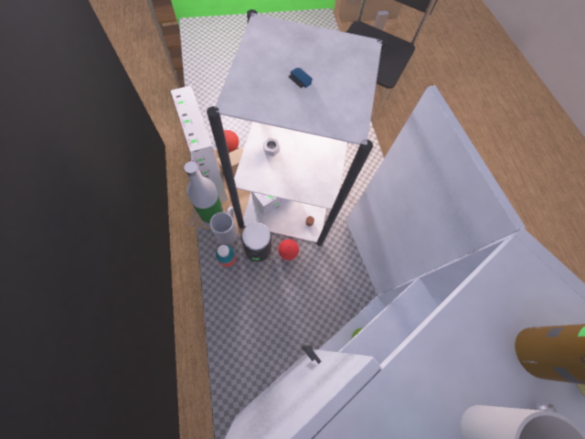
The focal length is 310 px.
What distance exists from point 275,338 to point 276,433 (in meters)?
0.524

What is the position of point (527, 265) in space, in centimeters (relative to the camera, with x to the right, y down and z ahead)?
(29.3, 5.8, 38.5)

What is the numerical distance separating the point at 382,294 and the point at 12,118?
1.011m

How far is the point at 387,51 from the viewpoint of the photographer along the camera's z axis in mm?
1919

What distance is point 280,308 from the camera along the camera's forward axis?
0.902m

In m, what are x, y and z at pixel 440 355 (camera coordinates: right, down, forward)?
(0.162, 0.149, 0.339)

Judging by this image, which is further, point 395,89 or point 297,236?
point 395,89

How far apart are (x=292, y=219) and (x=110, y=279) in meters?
0.650

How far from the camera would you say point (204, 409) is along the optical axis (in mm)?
1541

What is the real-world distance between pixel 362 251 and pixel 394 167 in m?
0.371

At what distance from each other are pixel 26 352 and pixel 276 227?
2.163ft

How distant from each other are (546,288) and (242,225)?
2.470ft

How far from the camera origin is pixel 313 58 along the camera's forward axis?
1.844ft

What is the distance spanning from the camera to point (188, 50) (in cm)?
125.8

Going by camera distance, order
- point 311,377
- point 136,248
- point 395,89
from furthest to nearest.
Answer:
point 395,89 > point 136,248 > point 311,377

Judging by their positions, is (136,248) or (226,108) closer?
(226,108)

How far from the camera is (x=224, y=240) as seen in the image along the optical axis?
0.918m

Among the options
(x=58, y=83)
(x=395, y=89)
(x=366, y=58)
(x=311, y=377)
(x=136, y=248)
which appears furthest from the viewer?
(x=395, y=89)

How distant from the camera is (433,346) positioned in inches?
13.46

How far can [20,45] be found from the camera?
0.769 meters

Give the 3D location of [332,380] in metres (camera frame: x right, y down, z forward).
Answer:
(0.049, 0.196, 0.378)

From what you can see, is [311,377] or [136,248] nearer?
[311,377]

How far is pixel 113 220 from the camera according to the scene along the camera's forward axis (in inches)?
44.78
